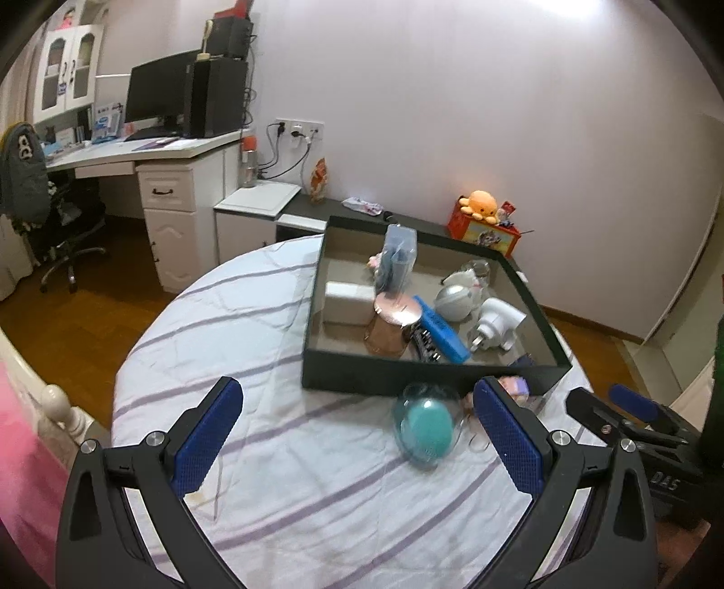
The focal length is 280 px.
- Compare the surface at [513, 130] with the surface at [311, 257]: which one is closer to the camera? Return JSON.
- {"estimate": "surface at [311, 257]"}
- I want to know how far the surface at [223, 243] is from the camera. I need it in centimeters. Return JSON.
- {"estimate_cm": 115.7}
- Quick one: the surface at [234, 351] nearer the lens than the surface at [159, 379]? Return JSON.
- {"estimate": false}
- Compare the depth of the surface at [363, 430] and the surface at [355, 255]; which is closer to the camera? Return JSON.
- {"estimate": "surface at [363, 430]"}
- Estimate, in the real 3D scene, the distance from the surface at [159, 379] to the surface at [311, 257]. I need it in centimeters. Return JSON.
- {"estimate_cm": 24.9}
